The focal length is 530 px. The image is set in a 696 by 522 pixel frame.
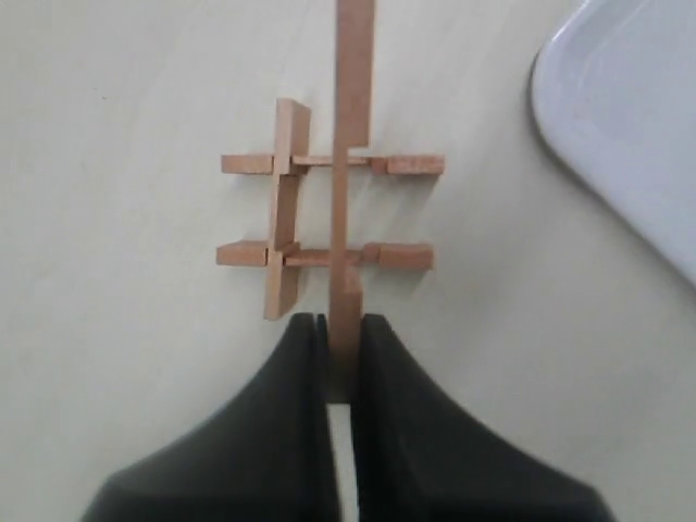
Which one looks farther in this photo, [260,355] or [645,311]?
[260,355]

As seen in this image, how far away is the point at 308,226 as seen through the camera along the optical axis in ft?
0.67

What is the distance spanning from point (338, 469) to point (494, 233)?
0.353 feet

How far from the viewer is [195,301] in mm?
215

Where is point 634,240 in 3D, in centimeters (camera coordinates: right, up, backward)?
(10.0, -0.1, -18.8)

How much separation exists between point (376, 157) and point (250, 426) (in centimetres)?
12.8

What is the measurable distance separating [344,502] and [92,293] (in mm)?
131

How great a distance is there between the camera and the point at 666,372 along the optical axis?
19.1cm

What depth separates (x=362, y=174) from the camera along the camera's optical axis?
0.20 metres

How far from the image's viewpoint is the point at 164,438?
22.2cm

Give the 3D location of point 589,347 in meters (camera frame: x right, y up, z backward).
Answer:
(0.087, -0.040, -0.194)

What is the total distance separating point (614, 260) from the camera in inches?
7.46

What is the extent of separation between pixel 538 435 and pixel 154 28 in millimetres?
210

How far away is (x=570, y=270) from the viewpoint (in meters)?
0.19

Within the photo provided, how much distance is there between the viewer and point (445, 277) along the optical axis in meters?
0.20

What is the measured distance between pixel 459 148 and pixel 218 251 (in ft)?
0.31

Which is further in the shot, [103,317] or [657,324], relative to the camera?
[103,317]

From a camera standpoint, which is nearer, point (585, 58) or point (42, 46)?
point (585, 58)

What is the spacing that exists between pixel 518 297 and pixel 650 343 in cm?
4.7

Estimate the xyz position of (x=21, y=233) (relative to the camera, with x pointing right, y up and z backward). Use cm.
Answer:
(-13.4, 0.1, -22.3)

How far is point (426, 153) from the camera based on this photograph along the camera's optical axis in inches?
7.68
